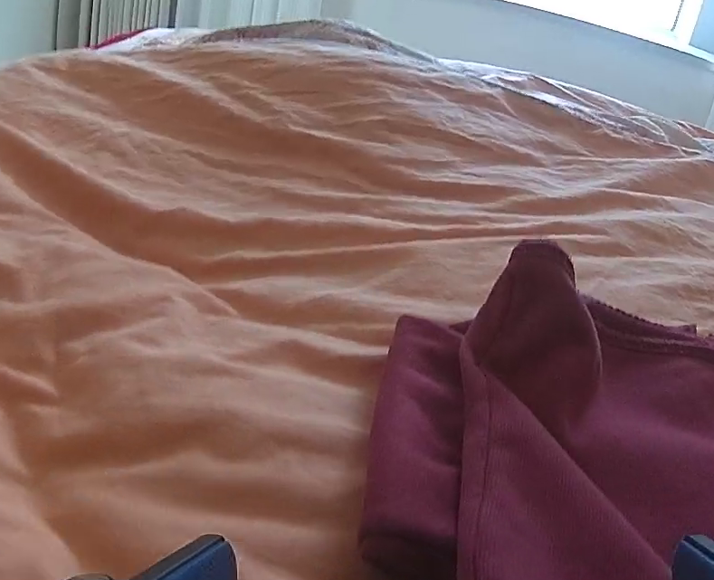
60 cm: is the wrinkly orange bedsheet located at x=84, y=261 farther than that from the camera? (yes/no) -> No.
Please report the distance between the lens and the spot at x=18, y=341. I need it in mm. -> 292 mm.
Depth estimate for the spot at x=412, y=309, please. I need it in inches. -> 14.6 in.
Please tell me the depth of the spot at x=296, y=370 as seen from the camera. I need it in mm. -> 312 mm.
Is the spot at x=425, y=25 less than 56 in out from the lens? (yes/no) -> No.
